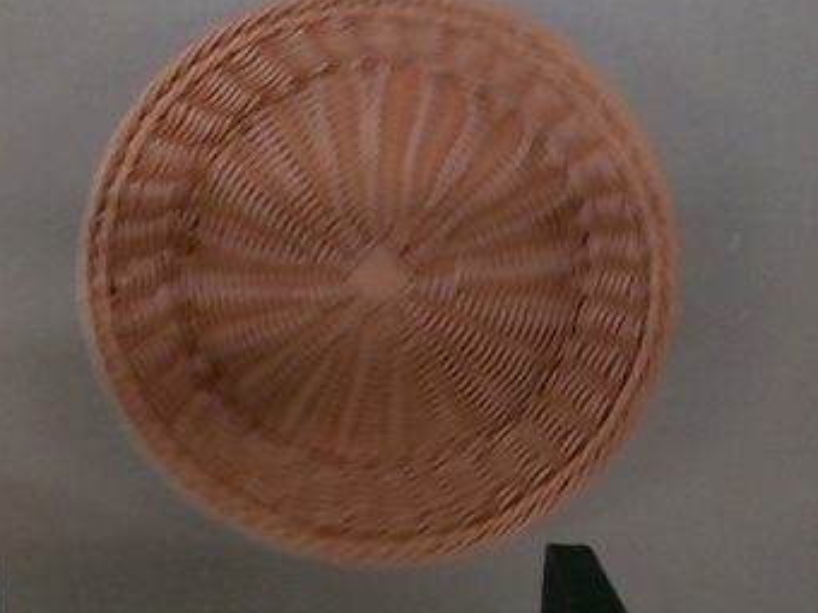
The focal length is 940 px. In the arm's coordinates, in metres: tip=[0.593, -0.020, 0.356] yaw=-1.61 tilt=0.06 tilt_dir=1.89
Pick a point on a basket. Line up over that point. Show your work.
Basket: pixel (376, 272)
Where the gripper would land: (356, 237)
Error right in the picture ≈ 0.011 m
Error up in the picture ≈ -0.020 m
Picture right, in the arm's axes = (cos(yaw), sin(yaw)) = (cos(-1.61), sin(-1.61)) = (-0.039, -0.999)
Picture up, in the arm's axes = (-sin(yaw), cos(yaw)) = (0.999, -0.039)
Move = error right × picture right + error up × picture up = 0.011 × (-0.039, -0.999) + (-0.020) × (0.999, -0.039) = (-0.020, -0.010) m
Target = tip + move = (0.593, -0.020) + (-0.020, -0.010) = (0.573, -0.030) m
Length of the move = √((-0.020)² + (-0.010)²) = 0.022 m
Lined up before moving (within 0.02 m)? 0.022 ≥ 0.02, so no
